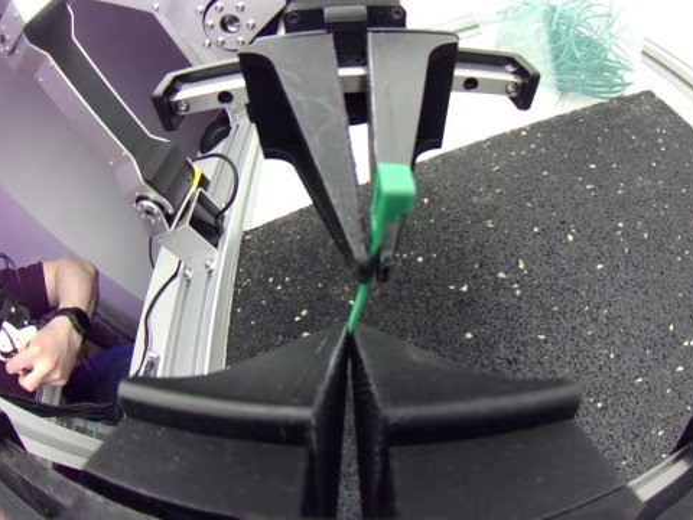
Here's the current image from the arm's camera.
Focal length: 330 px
delta depth the spot at pixel <215, 350> vs the spot at pixel <381, 101>? A rough figure will do. Reply in plain English.
Approximately 23 centimeters.

The spot at pixel <175, 114> — depth? A rough figure will do. Reply in plain English.
That's 12 centimeters.

I wonder if the spot at pixel <617, 341> is further away from the camera than the spot at pixel <228, 250>.
No

